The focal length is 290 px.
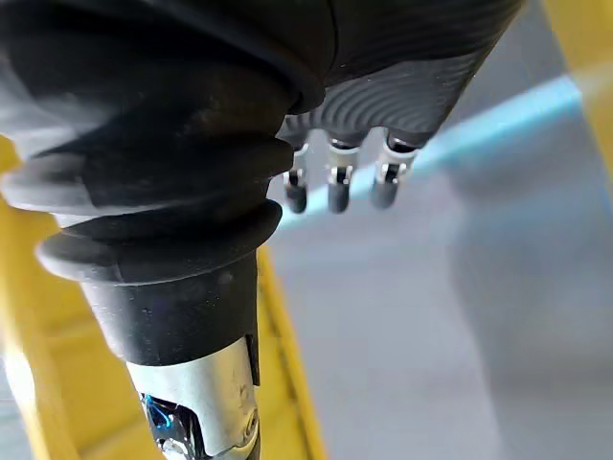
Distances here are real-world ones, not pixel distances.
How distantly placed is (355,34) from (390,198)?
5.59 inches

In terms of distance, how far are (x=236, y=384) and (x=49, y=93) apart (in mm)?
78

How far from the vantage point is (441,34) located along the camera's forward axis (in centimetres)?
6.6

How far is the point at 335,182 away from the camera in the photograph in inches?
7.56

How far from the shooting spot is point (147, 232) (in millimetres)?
58

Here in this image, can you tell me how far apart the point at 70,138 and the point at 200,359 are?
56mm

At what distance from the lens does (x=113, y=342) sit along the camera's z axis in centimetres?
7.4

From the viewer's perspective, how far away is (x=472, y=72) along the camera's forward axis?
83 millimetres

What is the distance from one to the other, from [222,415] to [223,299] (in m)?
0.036

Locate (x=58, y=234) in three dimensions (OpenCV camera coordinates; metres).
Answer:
(-0.050, -0.002, 0.062)

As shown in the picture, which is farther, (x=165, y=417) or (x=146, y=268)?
(x=165, y=417)

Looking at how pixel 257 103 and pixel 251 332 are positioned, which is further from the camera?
pixel 251 332

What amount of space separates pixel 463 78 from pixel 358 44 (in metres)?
0.038

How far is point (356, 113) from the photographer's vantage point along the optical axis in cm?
9.4

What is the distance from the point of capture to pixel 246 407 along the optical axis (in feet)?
0.293

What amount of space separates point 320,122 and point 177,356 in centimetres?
8.5

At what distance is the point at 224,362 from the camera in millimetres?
79

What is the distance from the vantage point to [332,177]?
187 mm

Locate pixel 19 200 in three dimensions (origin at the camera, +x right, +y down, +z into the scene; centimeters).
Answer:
(-5.1, -0.8, 5.3)

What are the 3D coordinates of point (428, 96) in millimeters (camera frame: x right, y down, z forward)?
(39, -44, 87)

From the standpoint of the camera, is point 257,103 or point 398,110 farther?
point 398,110
